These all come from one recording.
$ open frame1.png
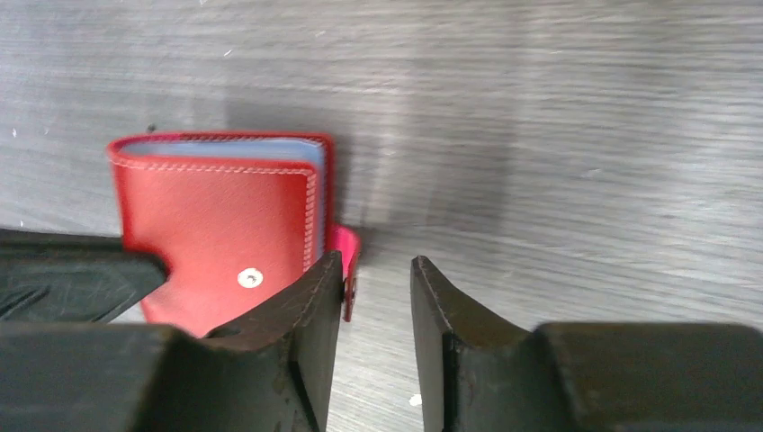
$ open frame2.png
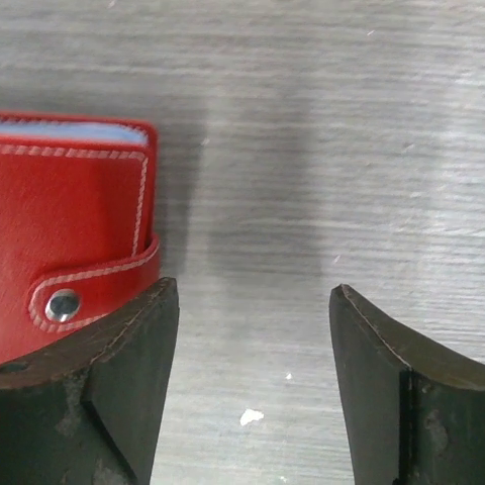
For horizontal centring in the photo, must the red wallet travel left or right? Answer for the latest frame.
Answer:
right
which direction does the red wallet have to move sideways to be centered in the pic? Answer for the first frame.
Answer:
right
